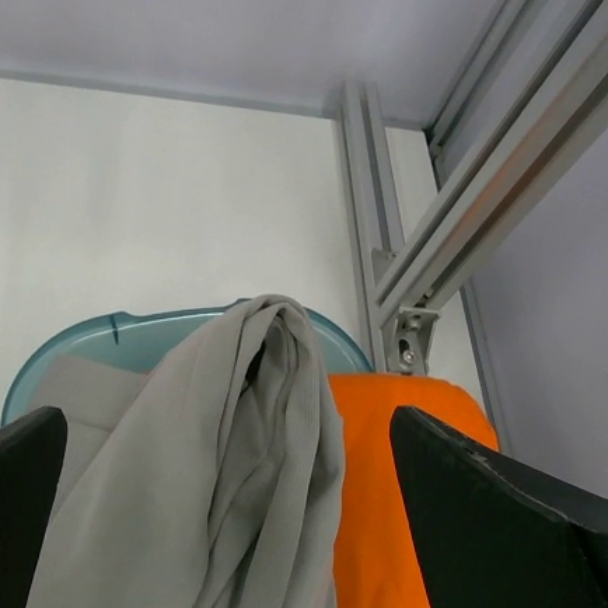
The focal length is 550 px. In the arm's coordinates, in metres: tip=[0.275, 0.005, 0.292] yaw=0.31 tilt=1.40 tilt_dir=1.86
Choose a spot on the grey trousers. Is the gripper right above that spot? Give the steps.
Grey trousers: at (189, 547)
Where the gripper would land: (198, 496)
Offset right in the image ~ -0.002 m
Offset up in the image ~ -0.018 m
Image right, in the arm's axes = (cos(yaw), sin(yaw)) = (cos(0.31), sin(0.31)) = (0.952, 0.305)
Image up, in the arm's axes = (-sin(yaw), cos(yaw)) = (-0.305, 0.952)
Move = offset right * image right + offset up * image up = -0.002 * (0.952, 0.305) + (-0.018) * (-0.305, 0.952) = (0.004, -0.018) m
Goal = tip + move = (0.275, 0.005) + (0.004, -0.018) = (0.279, -0.013) m
Length of the move = sqrt(0.004**2 + (-0.018)**2) = 0.018 m
Lined up (within 0.02 m)? 0.018 < 0.02, so yes
